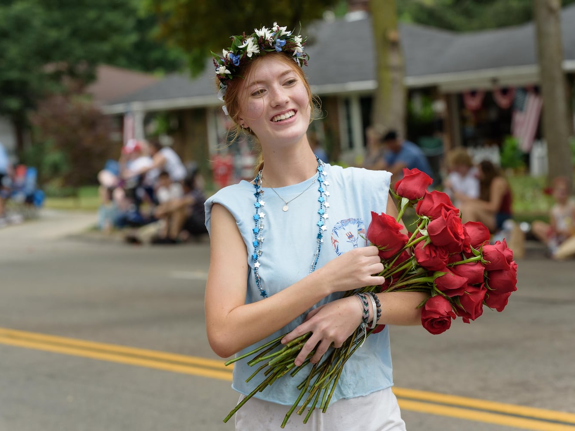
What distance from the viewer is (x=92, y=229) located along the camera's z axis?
19282 mm

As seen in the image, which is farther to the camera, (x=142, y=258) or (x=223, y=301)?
(x=142, y=258)

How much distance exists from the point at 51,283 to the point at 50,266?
214cm

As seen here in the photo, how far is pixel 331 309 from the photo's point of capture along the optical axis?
2296mm

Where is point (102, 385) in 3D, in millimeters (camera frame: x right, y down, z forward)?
(-1483, 1361, 6380)

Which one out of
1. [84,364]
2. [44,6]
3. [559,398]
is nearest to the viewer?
[559,398]

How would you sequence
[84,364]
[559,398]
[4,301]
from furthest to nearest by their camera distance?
1. [4,301]
2. [84,364]
3. [559,398]

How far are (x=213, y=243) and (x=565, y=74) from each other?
79.5 ft

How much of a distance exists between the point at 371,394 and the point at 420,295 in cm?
35

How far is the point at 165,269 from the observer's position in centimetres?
1256

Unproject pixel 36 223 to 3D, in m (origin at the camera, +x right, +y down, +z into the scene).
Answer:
(-6.69, 0.20, 21.28)

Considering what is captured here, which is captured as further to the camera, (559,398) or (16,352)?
(16,352)

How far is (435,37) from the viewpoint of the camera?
1225 inches

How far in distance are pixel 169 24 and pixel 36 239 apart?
6139 millimetres

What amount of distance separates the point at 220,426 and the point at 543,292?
5427 mm

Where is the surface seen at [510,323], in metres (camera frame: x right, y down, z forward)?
(2.19, 1.06, 7.87)

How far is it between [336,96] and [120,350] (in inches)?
903

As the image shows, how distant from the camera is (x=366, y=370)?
2.47m

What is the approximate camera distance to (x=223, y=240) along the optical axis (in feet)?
7.79

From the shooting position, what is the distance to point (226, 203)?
2.40 metres

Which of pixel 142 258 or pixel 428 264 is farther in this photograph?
pixel 142 258

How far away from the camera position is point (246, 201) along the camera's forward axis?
2.42 meters

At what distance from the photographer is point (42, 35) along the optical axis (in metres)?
38.9
